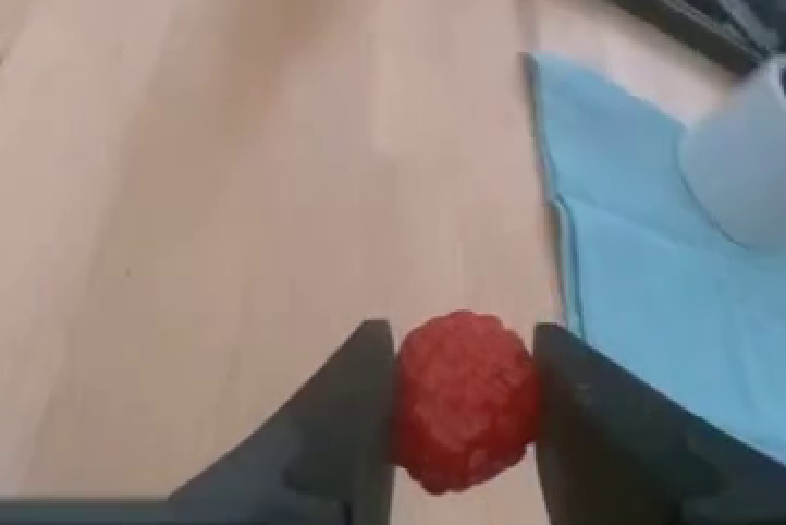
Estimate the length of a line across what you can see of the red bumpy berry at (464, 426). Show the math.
Physical size ≈ 2.6 cm
Edges: (459, 488), (474, 315)
Size in pixels = √((474 − 459)² + (488 − 315)²) = 174 px
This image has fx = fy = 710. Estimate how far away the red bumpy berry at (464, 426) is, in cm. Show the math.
Distance from the camera = focal length × physical size ÷ size in pixels = 710 × 2.6 ÷ 174 = 10.6 cm
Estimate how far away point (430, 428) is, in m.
0.098
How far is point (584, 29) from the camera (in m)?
0.480
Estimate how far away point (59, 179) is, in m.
0.228
